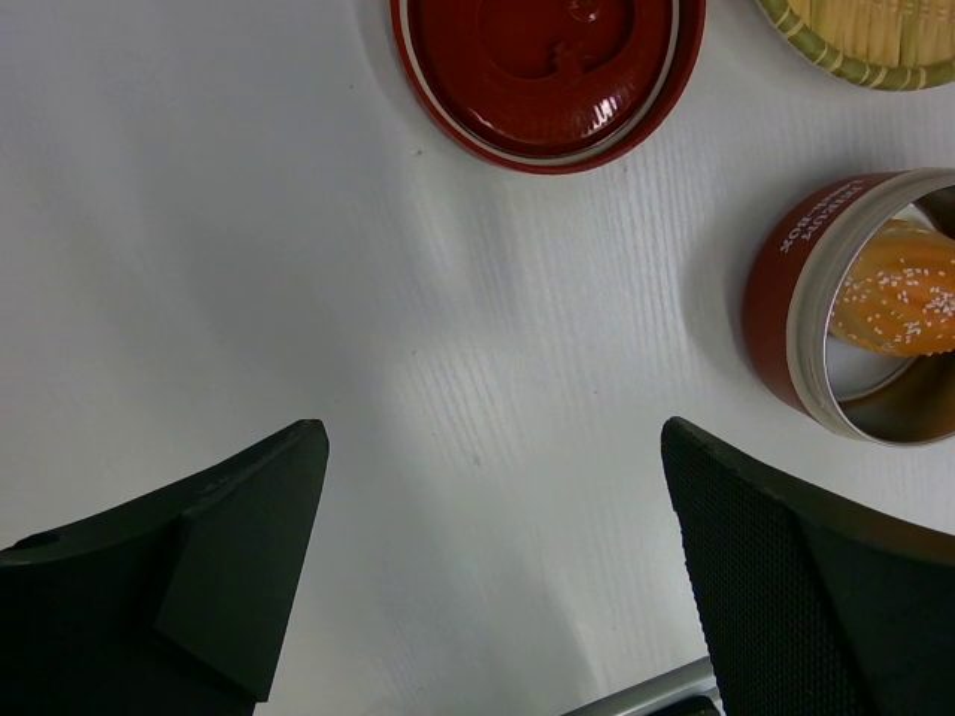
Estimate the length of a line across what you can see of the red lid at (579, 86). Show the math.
Actual span ≈ 10.3 cm
Endpoints: (415, 86), (682, 86)
Apparent span = 682 - 415 = 267 px
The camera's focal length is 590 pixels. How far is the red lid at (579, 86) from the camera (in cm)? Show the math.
Distance from the camera = focal length × actual span / apparent span = 590 × 10.3 / 267 = 22.8 cm
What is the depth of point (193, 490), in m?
0.097
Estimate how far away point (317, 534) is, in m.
0.265
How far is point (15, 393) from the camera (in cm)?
22.5
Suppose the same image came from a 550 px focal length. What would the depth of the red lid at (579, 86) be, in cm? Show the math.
Distance from the camera = focal length × actual span / apparent span = 550 × 10.3 / 267 = 21.2 cm
